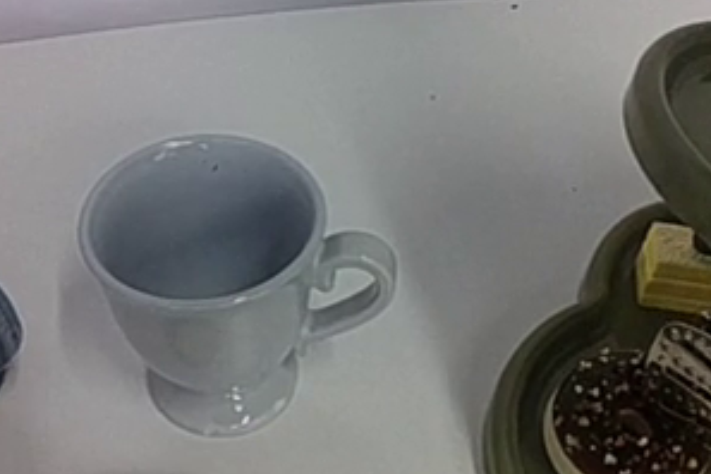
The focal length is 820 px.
Query: To move the small cake near (628, 458) onto the spot of the pale blue cup near (209, 254) by the shortest path, which way does it go in the image, right or left?
Result: left
Query: Scanning this photo from bottom to top, which do you reach first, the small cake near (628, 458) or the pale blue cup near (209, 254)?
Result: the small cake
Query: Dragging a cursor across the photo from the right edge to the left edge, which would it pass first, the pale blue cup near (209, 254) or the small cake near (628, 458)?
Result: the small cake
